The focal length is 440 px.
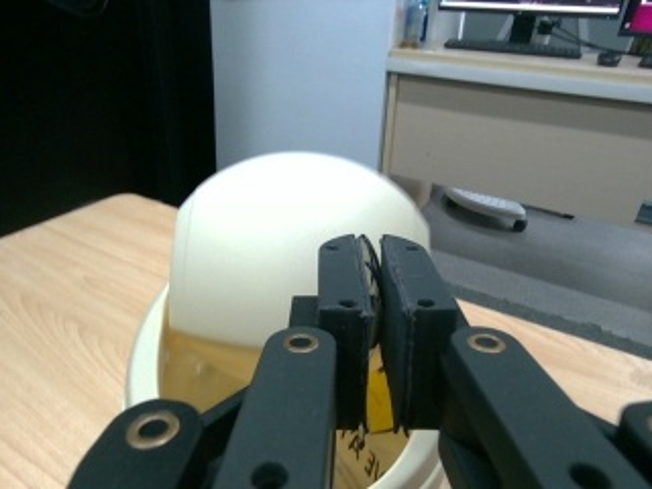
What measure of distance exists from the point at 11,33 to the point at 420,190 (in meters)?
1.493

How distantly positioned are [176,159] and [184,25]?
0.459 meters

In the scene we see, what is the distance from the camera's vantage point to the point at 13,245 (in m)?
0.534

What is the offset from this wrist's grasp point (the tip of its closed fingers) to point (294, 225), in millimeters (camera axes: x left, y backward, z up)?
(20, -25, 12)

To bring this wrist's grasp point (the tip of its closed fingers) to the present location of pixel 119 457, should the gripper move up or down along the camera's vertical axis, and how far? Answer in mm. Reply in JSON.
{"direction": "down", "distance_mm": 18}

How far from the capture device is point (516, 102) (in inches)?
48.63

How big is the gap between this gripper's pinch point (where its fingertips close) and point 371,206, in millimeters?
36

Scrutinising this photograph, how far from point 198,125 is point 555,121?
1160 millimetres

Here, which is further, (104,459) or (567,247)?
(567,247)

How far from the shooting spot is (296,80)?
5.029ft

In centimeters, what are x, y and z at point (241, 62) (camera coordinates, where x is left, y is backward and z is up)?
(30.5, -160.3, 66.1)

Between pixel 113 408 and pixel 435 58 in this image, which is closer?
pixel 113 408

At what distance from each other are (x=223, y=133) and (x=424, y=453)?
177.3 cm

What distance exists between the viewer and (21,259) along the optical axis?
508mm

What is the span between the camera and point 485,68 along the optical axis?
1.214 metres

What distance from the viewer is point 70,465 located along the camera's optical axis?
29.3 centimetres

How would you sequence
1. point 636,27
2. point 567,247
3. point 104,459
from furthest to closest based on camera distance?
point 567,247 > point 636,27 > point 104,459

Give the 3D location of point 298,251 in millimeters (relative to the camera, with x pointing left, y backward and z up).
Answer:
(8, -133, -2)

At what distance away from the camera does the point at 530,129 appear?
49.03 inches

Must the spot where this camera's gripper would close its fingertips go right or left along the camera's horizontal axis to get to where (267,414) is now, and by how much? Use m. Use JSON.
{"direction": "left", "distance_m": 0.018}

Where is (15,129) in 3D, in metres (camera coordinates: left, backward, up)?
(0.927, -1.323, 0.344)

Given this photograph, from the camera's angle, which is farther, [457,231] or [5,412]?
[457,231]

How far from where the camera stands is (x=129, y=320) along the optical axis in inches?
16.61

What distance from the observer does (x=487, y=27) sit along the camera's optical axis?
1.732 meters

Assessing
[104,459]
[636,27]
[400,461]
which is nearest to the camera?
[104,459]

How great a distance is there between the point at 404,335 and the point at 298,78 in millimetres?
1568

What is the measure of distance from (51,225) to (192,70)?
3.551 ft
